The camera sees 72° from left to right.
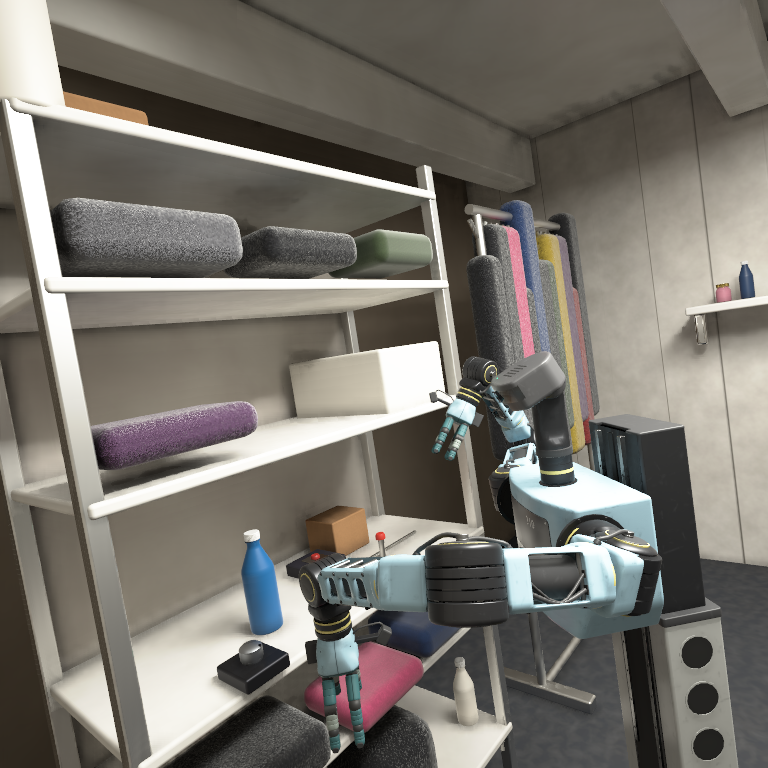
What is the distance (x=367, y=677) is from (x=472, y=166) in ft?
7.966

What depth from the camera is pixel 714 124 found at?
264.5cm

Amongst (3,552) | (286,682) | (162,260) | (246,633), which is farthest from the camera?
(3,552)

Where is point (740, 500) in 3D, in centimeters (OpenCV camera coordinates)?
(191.5, 62.6, 280.9)

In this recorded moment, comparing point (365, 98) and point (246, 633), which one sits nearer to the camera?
point (246, 633)

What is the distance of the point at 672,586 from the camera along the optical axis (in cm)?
90.6

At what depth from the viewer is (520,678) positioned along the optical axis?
2107 millimetres

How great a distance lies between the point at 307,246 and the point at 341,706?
3.293 ft

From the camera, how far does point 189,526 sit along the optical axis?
1.345 meters

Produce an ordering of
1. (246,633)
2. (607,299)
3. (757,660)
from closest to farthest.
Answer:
(246,633) < (757,660) < (607,299)

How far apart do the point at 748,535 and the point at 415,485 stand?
1803 mm

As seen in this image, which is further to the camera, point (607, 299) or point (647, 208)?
point (607, 299)

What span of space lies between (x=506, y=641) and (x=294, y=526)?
1439mm

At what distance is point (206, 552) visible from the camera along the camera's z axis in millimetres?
1375

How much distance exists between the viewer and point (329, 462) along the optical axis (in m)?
1.725

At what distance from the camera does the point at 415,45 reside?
2.053m

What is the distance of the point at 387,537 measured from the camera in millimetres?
1619

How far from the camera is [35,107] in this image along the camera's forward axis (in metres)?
0.759

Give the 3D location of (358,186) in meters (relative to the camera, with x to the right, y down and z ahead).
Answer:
(-0.064, -0.493, 1.304)

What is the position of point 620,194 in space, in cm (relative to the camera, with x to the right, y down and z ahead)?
(134.3, -107.6, 297.0)

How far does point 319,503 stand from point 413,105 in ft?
5.842

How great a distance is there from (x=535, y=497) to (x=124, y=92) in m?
1.945

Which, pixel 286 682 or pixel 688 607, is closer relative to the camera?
pixel 688 607
